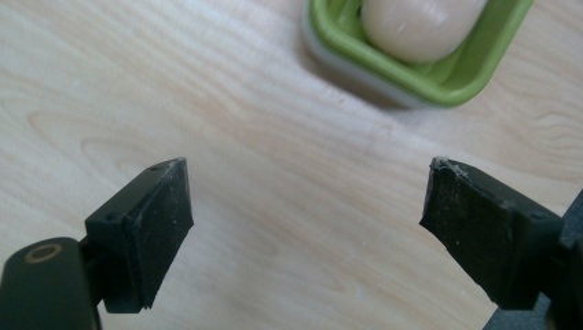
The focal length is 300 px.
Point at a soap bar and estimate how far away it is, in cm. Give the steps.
Location: (418, 29)
Edges: (365, 31), (469, 31)
Size in pixels = 469 − 365 = 104 px
Real size ≈ 4.7 cm
Distance = focal length × real size ÷ size in pixels = 300 × 4.7 ÷ 104 = 13.6 cm
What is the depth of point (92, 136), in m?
0.164
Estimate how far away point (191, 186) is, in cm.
17.2
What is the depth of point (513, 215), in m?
0.066
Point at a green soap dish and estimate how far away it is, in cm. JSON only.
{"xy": [329, 22], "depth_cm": 12.4}
